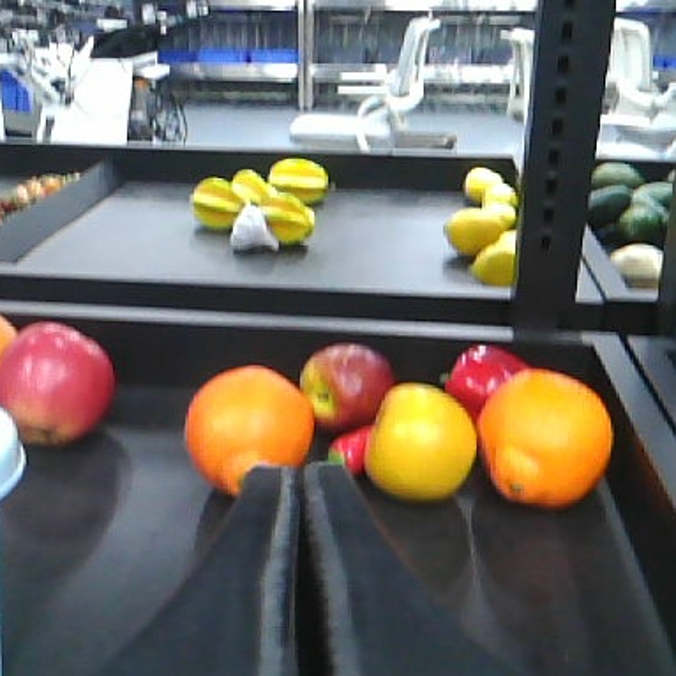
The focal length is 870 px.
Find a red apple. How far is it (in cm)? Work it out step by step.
Pixel: (55, 378)
Endpoints: (19, 333), (87, 431)
Size in the image = √((87 − 19)² + (431 − 333)²) = 119 px
Real size ≈ 9.6 cm
Depth = focal length × real size / size in the image = 870 × 9.6 / 119 = 70.2 cm
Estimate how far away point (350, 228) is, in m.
1.313
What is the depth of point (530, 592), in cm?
54.3
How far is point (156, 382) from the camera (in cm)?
81.5
